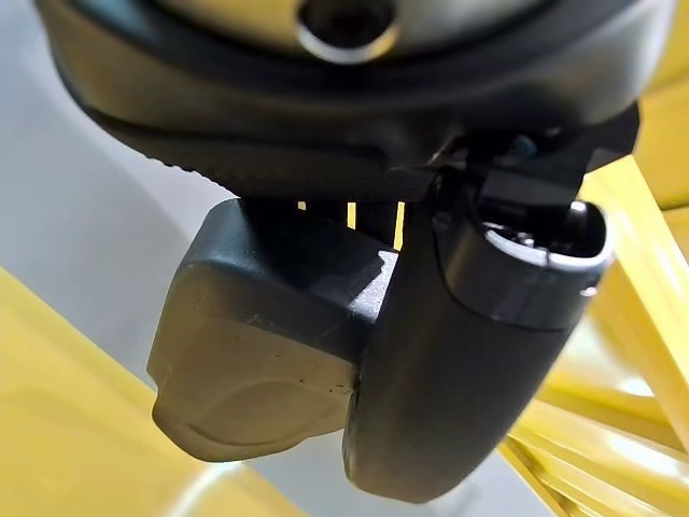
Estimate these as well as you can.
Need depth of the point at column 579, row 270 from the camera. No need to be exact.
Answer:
~0.07 metres
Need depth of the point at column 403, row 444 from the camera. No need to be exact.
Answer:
~0.10 metres
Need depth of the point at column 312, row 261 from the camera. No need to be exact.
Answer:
~0.10 metres
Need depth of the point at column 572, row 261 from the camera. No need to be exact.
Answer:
~0.07 metres
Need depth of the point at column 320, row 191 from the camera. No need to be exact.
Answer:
~0.08 metres
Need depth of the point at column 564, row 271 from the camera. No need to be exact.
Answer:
~0.07 metres
